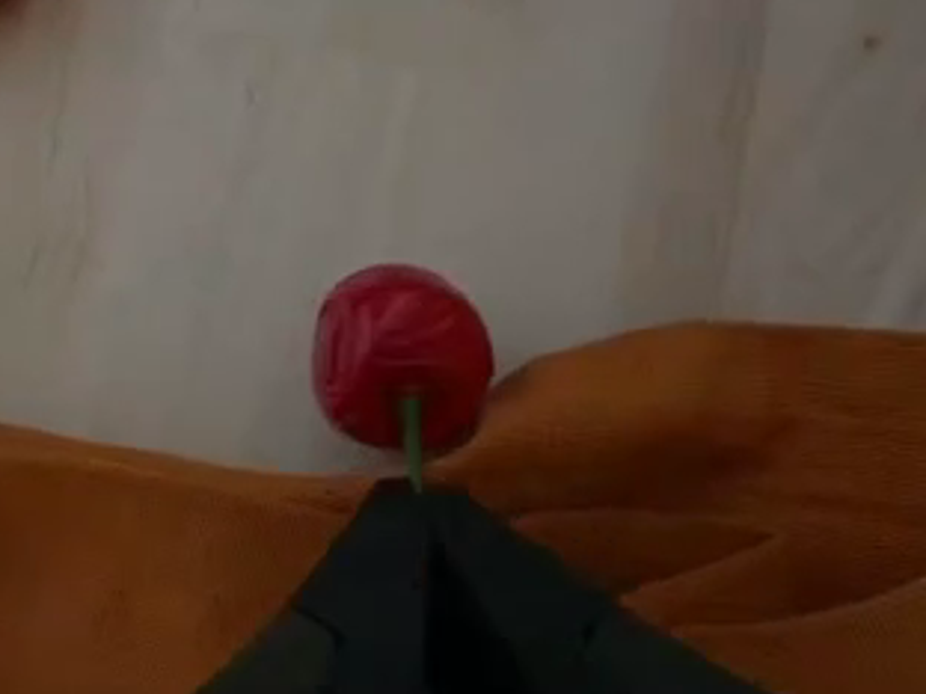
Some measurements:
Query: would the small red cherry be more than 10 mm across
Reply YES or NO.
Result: YES
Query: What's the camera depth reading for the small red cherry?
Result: Along the camera's viewing axis, the small red cherry is 122 mm out.
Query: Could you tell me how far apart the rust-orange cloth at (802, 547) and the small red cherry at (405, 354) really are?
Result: From the rust-orange cloth to the small red cherry it is 56 mm.
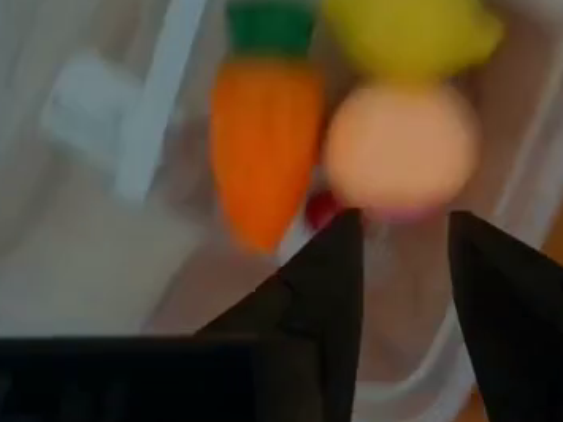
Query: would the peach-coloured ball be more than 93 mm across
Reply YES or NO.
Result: NO
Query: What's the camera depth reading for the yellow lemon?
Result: Along the camera's viewing axis, the yellow lemon is 167 mm out.
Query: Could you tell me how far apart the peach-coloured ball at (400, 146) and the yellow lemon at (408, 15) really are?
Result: From the peach-coloured ball to the yellow lemon it is 43 mm.
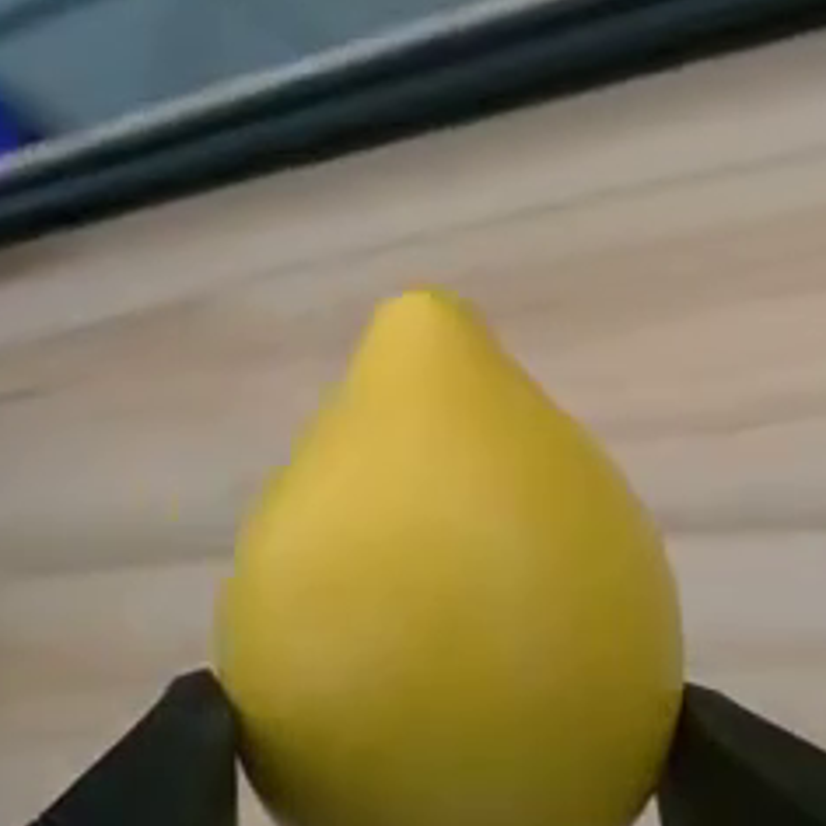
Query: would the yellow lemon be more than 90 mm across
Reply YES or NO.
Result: NO
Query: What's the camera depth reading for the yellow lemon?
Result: Along the camera's viewing axis, the yellow lemon is 92 mm out.
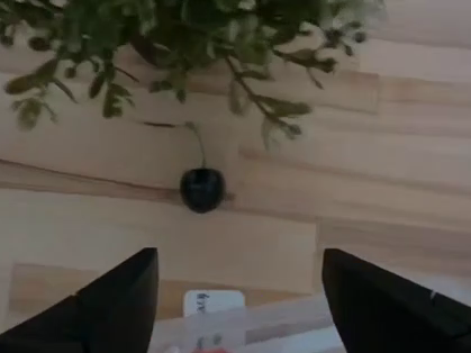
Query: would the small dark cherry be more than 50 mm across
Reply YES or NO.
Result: NO
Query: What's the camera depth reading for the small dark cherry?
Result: Along the camera's viewing axis, the small dark cherry is 202 mm out.
